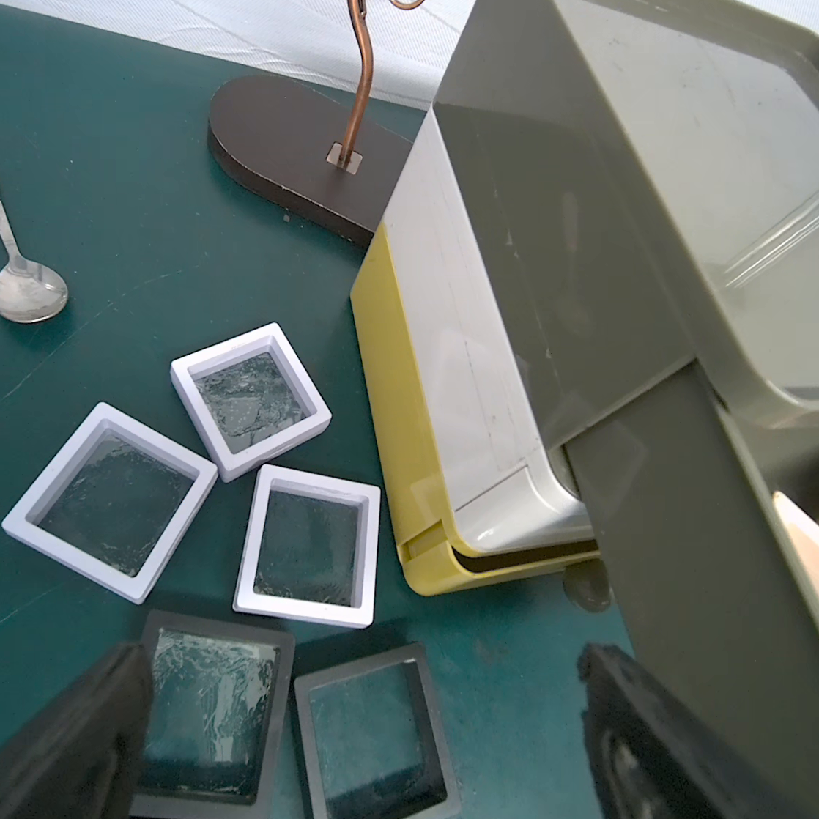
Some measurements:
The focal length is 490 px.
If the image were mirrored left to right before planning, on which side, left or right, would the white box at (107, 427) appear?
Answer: right
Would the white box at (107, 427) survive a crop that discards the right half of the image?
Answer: yes
